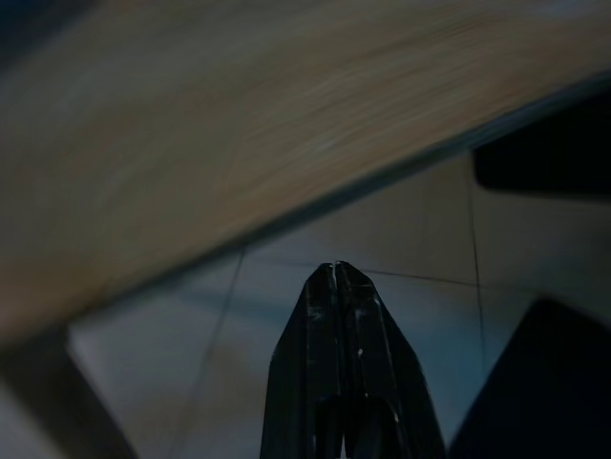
Depth estimate for the point at (197, 357), please. I need it in centimeters. Return JSON.
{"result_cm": 91.0}
Could you estimate how far the point at (509, 283) is from the camera? I need it in centimeters. Return JSON.
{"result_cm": 92.9}
Checking: how far is the point at (506, 281) from the point at (395, 372)? I need it in centimeters. Return JSON.
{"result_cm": 99.1}
Tell me the distance from the viewpoint to the point at (489, 270). I need it in centimeters. Return JSON.
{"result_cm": 95.2}
From the camera, how far is the point at (479, 333)? I need it in centimeters. Return JSON.
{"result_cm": 87.1}
distance from camera to the point at (215, 394)? I need it in centimeters. Return JSON.
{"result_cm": 86.7}
Say whether the point at (506, 281) is located less than 200 centimetres from the camera that shot this. Return JSON.
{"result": true}
